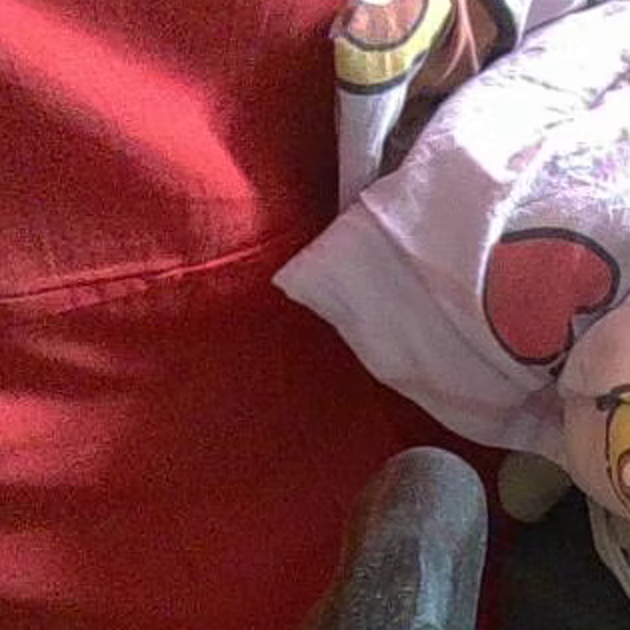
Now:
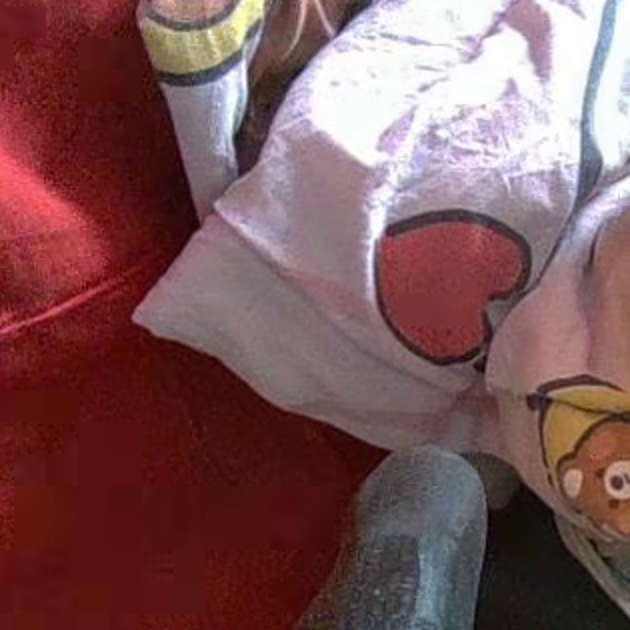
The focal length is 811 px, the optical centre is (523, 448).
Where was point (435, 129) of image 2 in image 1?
[556, 159]
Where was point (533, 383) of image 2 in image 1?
[606, 385]
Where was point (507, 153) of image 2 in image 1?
[614, 188]
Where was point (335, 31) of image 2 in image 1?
[479, 68]
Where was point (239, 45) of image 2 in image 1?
[406, 67]
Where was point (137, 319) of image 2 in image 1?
[276, 281]
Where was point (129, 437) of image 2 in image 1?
[242, 384]
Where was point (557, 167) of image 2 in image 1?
out of view
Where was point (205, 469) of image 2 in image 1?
[297, 426]
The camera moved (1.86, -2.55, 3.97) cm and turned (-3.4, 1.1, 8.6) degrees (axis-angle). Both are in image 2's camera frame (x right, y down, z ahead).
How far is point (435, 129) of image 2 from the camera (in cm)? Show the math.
In image 1: (556, 159)
Lens distortion: small
With the camera's turn undone = (556, 159) rotated by (3.4, -1.1, -8.6) degrees = (493, 103)
Shift in x = 493 − 435 = 58 px
Pixels from centre = 493 − 523 = -30 px
Depth = (focal length × move right − pixels from centre × move ahead) / shift = (811 × 1.86 − (-30) × 3.97) / 58 = (1508.46 − (-119.1)) / 58 = 1627.56 / 58 = 28.1 cm
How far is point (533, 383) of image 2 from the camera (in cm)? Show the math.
In image 1: (606, 385)
Lens distortion: small
With the camera's turn undone = (606, 385) rotated by (3.4, -1.1, -8.6) degrees = (577, 326)
Shift in y = 326 − 383 = -57 px
Pixels from centre = 326 − 448 = -122 px
Depth = (focal length × move down − pixels from centre × move ahead) / shift = (811 × (-2.55) − (-122) × 3.97) / (-57) = (-2068.05 − (-484.34)) / (-57) = -1583.71 / (-57) = 27.8 cm
